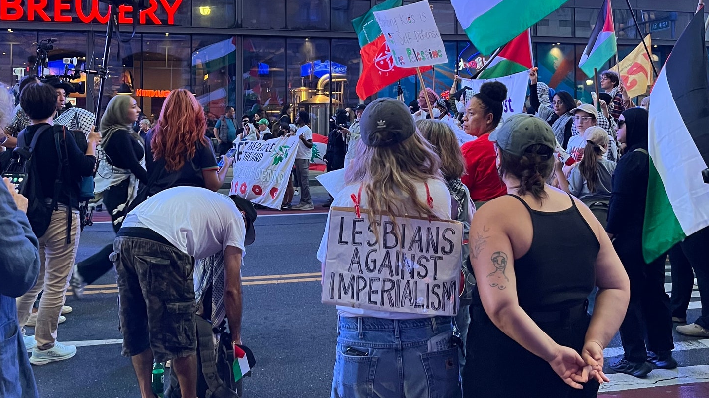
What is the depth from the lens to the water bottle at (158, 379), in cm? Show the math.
Edge pixels: (158, 361), (157, 395)
Real size across the view ≈ 21.9 cm
Apparent size = sqrt((158 - 157)^2 + (395 - 361)^2) = 34 px
Focal length ≈ 750 px
Distance from the camera = focal length * real size / apparent size = 750 * 21.9 / 34 = 483.1 cm
